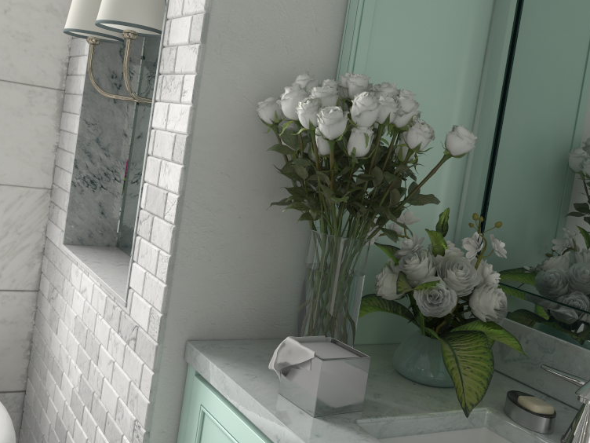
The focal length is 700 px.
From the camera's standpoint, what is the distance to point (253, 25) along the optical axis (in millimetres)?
1540

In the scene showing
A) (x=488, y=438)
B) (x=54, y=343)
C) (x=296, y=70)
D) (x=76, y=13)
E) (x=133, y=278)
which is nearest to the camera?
(x=488, y=438)

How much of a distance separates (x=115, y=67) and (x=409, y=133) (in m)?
1.32

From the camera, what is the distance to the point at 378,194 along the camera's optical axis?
4.88 feet

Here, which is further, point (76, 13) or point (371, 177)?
point (76, 13)

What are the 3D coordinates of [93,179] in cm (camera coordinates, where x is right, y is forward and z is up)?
(-68, 235, 14)

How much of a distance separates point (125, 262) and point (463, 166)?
1.08 meters

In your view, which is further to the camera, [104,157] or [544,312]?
[104,157]

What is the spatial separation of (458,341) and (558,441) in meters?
0.26

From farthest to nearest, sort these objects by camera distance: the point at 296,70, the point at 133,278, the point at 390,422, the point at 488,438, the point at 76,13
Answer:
the point at 76,13, the point at 133,278, the point at 296,70, the point at 488,438, the point at 390,422

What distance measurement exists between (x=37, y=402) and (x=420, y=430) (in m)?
1.60

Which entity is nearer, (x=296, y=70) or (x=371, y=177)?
(x=371, y=177)

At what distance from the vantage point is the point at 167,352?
1.58 m

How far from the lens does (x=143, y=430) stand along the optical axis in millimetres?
1592

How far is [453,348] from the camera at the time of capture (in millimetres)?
1458

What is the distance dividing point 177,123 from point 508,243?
865mm

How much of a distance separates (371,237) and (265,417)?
433 millimetres

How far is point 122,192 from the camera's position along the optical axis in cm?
240

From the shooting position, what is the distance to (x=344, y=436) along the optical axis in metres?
1.21

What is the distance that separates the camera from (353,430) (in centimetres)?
125

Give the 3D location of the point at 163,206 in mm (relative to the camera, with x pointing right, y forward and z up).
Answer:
(-301, 1587, 35)

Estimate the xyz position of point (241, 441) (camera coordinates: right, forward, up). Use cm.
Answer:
(-10, 136, -42)

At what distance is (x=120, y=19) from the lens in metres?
1.70
